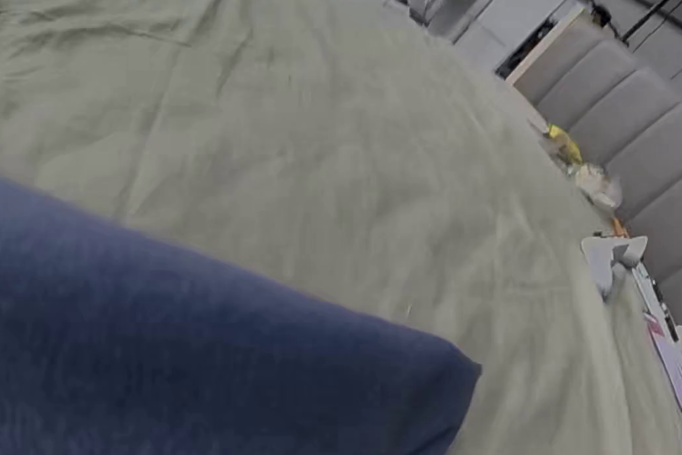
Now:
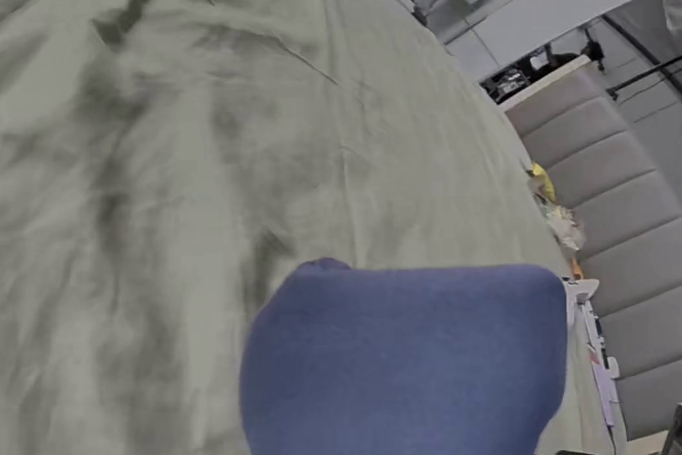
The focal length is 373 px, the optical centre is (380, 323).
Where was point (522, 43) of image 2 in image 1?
[525, 21]
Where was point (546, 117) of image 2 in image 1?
[555, 77]
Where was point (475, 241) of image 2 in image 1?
[416, 180]
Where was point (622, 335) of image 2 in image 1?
out of view
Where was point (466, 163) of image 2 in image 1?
[424, 110]
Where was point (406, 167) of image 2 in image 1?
[285, 106]
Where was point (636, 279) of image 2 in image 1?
out of view
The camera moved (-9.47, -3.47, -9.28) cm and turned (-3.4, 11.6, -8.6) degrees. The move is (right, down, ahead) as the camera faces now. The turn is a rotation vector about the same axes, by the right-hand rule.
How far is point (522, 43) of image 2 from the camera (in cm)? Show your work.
Match in image 1: (525, 21)
Lens distortion: too large to triangulate
Depth ≈ 216.8 cm
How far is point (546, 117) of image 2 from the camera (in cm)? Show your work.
Match in image 1: (555, 77)
Lens distortion: too large to triangulate
Depth ≈ 101.5 cm
